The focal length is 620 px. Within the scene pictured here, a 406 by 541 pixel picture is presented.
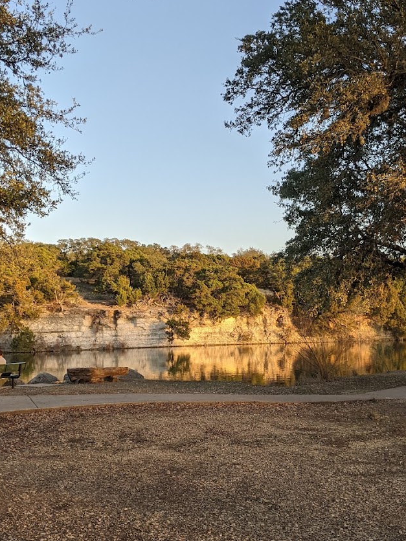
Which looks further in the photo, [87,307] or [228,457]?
[87,307]

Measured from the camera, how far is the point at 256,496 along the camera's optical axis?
5692 mm

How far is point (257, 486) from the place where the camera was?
604 centimetres

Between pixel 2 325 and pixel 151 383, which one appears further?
pixel 2 325

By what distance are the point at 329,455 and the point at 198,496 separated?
249cm

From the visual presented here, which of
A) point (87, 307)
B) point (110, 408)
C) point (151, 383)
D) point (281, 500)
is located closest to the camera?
point (281, 500)

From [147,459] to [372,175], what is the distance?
6302 millimetres

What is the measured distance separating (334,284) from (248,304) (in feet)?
179

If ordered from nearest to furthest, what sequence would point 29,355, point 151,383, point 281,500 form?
point 281,500, point 151,383, point 29,355

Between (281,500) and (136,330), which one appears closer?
(281,500)

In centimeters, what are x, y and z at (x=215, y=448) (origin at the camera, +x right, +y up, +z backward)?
(17, -233, -803)

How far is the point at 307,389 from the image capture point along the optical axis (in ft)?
54.6

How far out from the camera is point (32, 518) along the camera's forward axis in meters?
4.99

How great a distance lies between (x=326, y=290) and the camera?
51.9ft

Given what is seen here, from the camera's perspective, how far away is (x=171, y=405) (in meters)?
12.2

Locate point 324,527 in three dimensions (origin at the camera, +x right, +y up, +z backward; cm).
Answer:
(96, -202, -481)

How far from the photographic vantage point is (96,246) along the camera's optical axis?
260ft

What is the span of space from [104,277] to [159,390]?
52.0 m

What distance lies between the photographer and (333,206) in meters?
13.4

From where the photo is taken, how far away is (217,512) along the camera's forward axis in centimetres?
516

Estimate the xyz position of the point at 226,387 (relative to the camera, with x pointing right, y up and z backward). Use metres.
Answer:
(0.67, -3.28, -17.22)

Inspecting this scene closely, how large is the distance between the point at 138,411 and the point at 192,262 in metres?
60.6

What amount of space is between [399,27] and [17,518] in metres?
10.4
